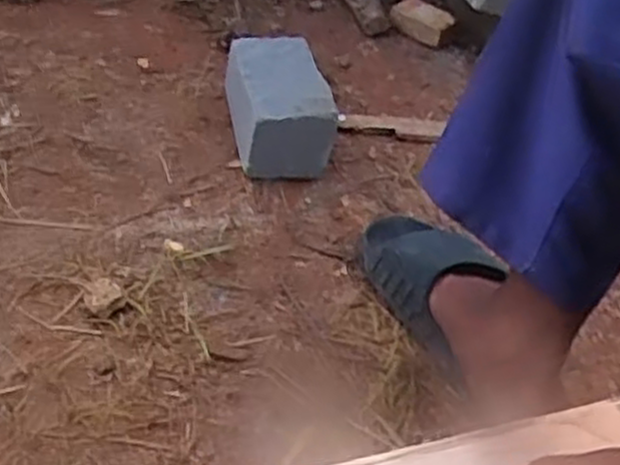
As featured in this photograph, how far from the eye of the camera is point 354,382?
0.748m

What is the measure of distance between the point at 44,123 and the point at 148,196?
17.7 centimetres

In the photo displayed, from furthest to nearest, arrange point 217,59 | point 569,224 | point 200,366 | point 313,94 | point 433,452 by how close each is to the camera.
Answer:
1. point 217,59
2. point 313,94
3. point 200,366
4. point 569,224
5. point 433,452

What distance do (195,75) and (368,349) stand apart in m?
0.520

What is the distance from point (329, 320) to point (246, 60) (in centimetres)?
38.0

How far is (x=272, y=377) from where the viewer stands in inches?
29.22

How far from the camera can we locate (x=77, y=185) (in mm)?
886

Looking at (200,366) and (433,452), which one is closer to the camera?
(433,452)

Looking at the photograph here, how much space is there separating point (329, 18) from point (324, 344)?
741mm

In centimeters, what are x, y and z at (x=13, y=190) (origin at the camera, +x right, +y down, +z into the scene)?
(-34.0, -4.7, 85.5)

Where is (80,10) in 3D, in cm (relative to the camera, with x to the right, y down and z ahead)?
(-36.7, -35.7, 119.8)

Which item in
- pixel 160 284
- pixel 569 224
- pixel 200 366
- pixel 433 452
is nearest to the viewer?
pixel 433 452

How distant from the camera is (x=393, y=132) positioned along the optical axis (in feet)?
3.574

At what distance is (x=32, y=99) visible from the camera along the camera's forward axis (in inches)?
37.84

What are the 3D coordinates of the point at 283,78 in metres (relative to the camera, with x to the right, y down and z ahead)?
(-0.032, -0.189, 0.953)

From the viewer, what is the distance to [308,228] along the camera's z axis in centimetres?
91.7

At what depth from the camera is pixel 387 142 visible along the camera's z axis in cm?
107.5

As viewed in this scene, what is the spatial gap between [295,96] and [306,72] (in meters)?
0.065

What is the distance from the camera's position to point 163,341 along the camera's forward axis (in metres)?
0.737

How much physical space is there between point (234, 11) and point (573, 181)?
0.836 meters

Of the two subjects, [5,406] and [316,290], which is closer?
[5,406]

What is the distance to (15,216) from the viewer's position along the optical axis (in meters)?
0.832

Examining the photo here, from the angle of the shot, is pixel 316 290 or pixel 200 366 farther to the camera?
pixel 316 290
